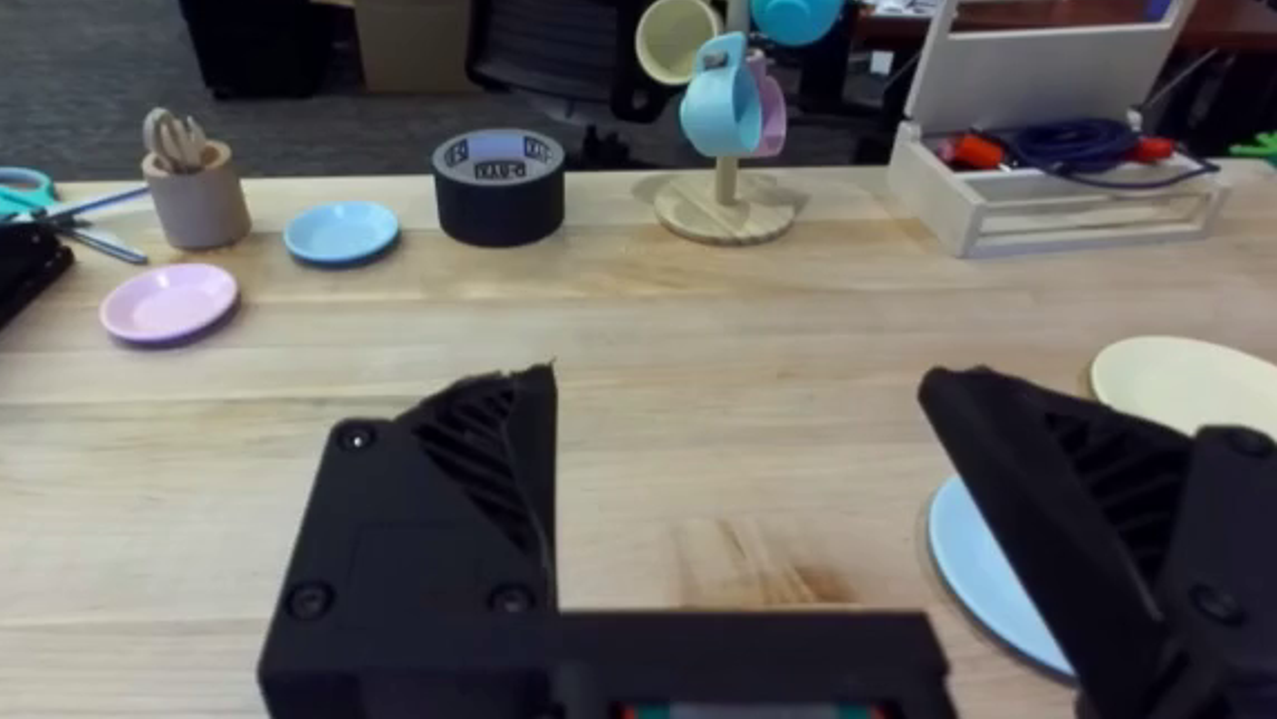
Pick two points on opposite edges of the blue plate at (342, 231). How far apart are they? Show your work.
Actual size ≈ 7.9 cm
Edges: (284, 233), (398, 233)
Apparent size = 398 − 284 = 114 px
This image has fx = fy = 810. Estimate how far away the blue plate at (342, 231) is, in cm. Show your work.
Distance = focal length × actual size ÷ apparent size = 810 × 7.9 ÷ 114 = 56.1 cm
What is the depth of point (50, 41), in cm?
377.8
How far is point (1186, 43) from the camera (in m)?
1.289
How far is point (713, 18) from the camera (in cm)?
52.1
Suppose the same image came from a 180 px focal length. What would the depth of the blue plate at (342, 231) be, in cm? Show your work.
Distance = focal length × actual size ÷ apparent size = 180 × 7.9 ÷ 114 = 12.5 cm
